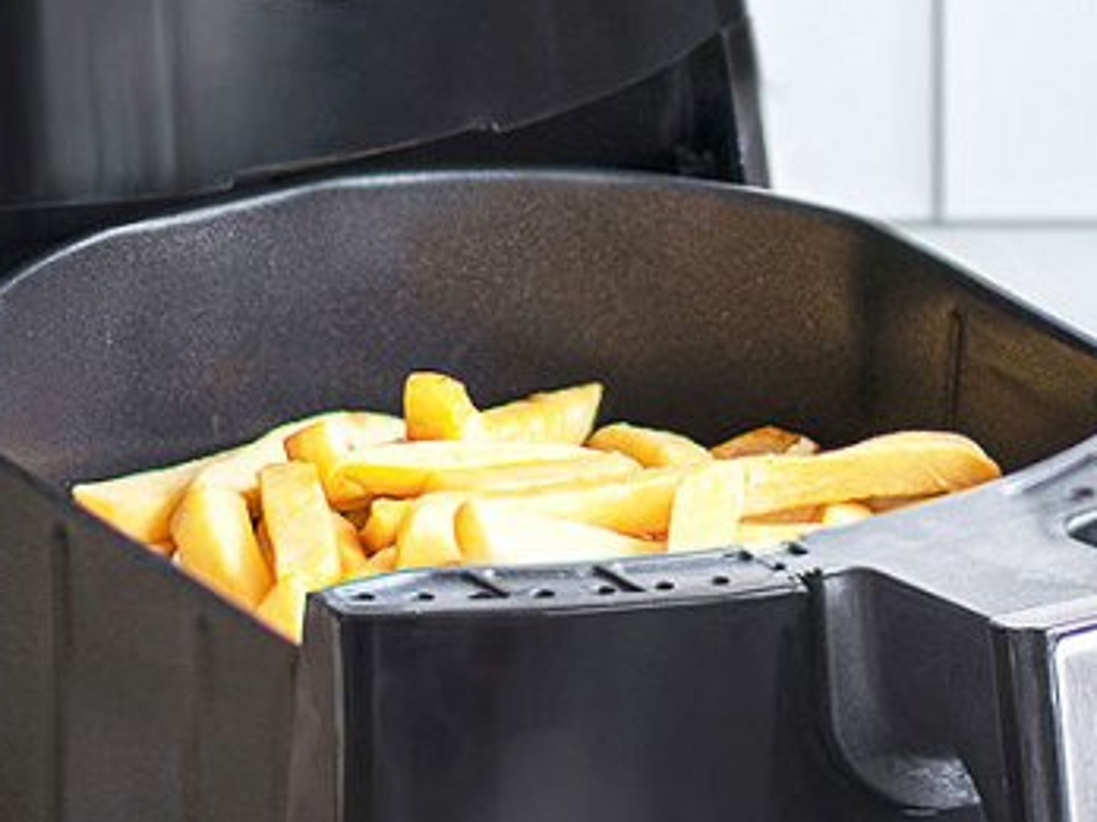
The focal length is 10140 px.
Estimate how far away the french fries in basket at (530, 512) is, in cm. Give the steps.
Edge pixels: (76, 501), (995, 466)
True size ≈ 17.5 cm
Size in the image = √((995 − 76)² + (501 − 466)²) = 920 px
Distance from the camera = focal length × true size / size in the image = 10140 × 17.5 / 920 = 192.9 cm
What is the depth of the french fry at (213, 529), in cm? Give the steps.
Edge pixels: (209, 468), (209, 587)
True size ≈ 2.2 cm
Size in the image = 587 − 468 = 119 px
Distance from the camera = focal length × true size / size in the image = 10140 × 2.2 / 119 = 187.5 cm
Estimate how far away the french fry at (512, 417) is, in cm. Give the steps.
Edge pixels: (443, 432), (601, 405)
True size ≈ 3.1 cm
Size in the image = √((601 − 443)² + (432 − 405)²) = 160 px
Distance from the camera = focal length × true size / size in the image = 10140 × 3.1 / 160 = 196.5 cm
